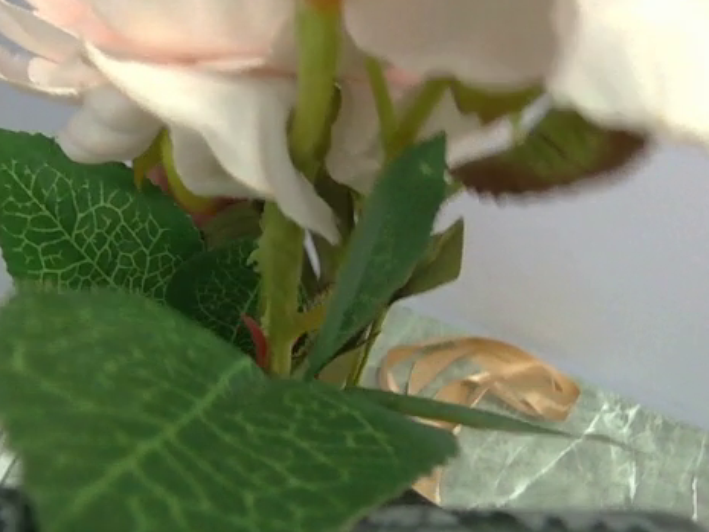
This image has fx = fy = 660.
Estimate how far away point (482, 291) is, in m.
0.521
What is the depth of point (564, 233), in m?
0.450
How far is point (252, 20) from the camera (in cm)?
8.9
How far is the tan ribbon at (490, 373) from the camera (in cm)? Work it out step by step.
Real span ≈ 16.3 cm
Endpoints: (386, 356), (578, 389)
Span in pixels = √((578 − 386)² + (389 − 356)²) = 195 px
Distance = focal length × real span ÷ span in pixels = 660 × 16.3 ÷ 195 = 55.2 cm
